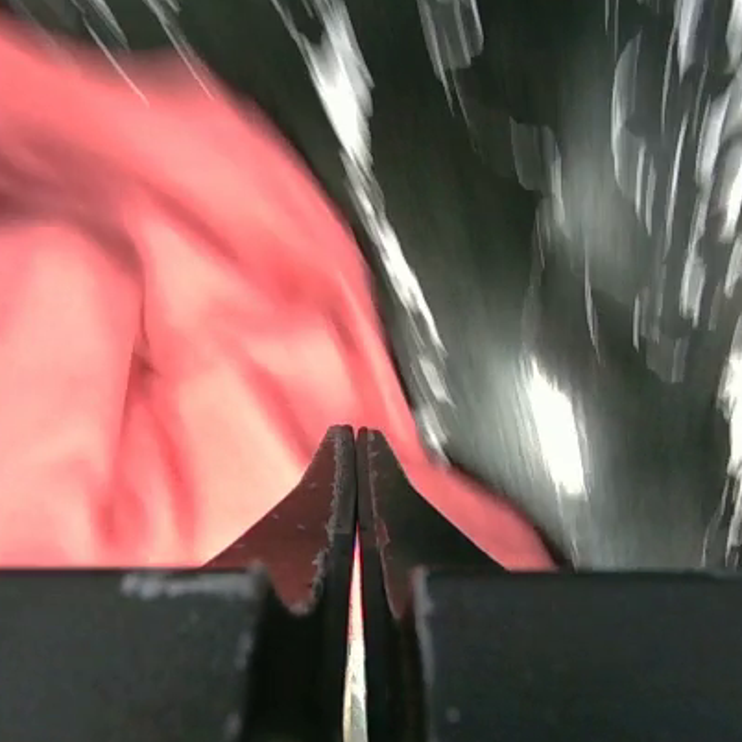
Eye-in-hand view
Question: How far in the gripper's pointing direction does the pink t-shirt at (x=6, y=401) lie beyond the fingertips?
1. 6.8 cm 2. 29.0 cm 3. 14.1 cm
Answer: 1

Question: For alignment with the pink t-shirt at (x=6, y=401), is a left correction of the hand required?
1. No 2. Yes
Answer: 2

